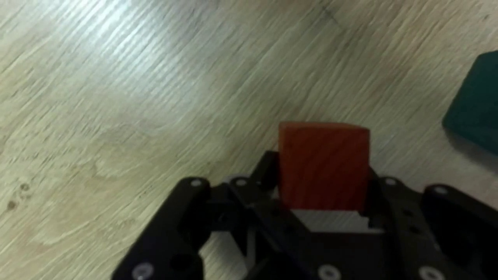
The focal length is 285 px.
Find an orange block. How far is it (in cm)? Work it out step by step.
Position in the image: (325, 167)
Endpoints: (278, 165), (369, 167)
Size in the image = √((369 − 278)² + (167 − 165)²) = 91 px
Physical size ≈ 4.1 cm
Depth = focal length × physical size / size in the image = 285 × 4.1 / 91 = 12.8 cm
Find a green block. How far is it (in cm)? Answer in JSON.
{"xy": [476, 105], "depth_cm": 16.1}
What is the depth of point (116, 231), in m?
0.16
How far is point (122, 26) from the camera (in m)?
0.15
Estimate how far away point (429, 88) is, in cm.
17.5
